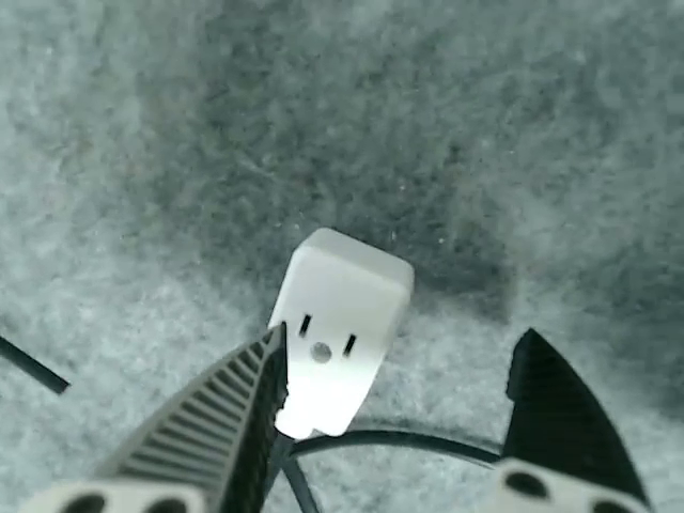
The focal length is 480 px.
Check: the white socket at 340,322 nearer than 20 cm to camera? Yes or no?
=> yes
What distance is the grey tabletop at 481,128 from the camera at? In centimeters, please.
=> 11.9 cm
Could you estimate how far the surface at 117,28 is from the camera? In centimeters, please.
=> 12.6 cm
Estimate the real-world distance between the grey tabletop at 481,128 and the white socket at 340,322. In centimeters, please.
=> 5.9 cm
distance from the surface at 356,252 to the surface at 276,106? In centimeters, please.
=> 4.4 cm
The surface at 356,252 is how far from the camera? In centimeters, please.
=> 12.2 cm
